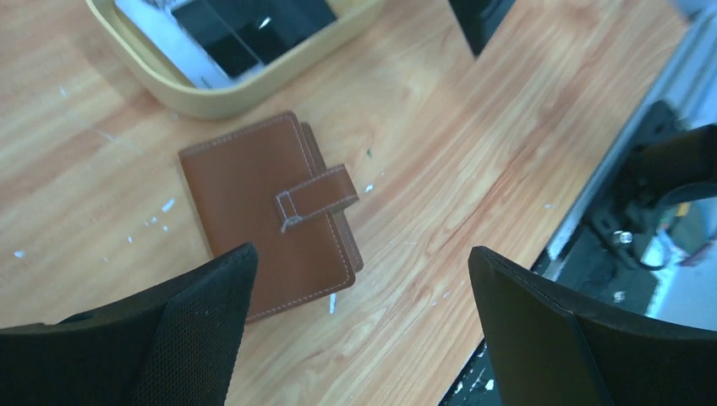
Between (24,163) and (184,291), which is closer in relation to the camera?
(184,291)

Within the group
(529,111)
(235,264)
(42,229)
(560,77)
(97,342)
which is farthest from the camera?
(560,77)

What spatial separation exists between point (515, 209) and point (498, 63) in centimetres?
13.3

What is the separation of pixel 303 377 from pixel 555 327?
17.4 centimetres

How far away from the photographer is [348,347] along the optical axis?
23.1 cm

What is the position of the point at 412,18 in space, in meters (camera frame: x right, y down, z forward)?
(0.039, -0.156, 0.301)

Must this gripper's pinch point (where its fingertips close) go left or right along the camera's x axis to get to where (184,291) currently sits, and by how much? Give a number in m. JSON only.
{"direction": "left", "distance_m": 0.046}

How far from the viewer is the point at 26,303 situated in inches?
7.04

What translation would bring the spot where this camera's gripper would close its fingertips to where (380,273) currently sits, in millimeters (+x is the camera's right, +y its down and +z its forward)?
(11, 27, 98)

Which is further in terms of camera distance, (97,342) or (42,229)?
(42,229)

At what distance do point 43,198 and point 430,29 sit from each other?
0.956 feet

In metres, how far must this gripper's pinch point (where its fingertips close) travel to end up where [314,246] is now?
0.055

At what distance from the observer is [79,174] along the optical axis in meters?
0.197

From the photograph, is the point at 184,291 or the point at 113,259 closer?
the point at 184,291

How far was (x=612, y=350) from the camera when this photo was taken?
2.52 inches

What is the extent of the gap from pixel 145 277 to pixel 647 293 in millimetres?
406

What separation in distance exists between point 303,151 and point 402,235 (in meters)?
0.098

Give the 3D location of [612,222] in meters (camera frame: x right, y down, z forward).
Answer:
(0.225, 0.014, 0.329)

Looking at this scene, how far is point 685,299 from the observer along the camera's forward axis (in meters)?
0.353

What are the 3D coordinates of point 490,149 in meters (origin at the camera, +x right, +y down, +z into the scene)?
(0.105, -0.048, 0.304)

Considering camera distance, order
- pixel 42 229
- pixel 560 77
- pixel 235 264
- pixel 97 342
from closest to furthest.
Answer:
pixel 97 342 < pixel 235 264 < pixel 42 229 < pixel 560 77

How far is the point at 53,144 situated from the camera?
0.195 m

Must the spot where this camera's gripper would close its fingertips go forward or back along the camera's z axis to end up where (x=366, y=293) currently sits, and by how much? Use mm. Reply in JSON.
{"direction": "forward", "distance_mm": 93}

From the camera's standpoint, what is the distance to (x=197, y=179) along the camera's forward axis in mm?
203

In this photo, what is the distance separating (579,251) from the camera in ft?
1.040

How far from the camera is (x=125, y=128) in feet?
0.686

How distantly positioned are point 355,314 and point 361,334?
13mm
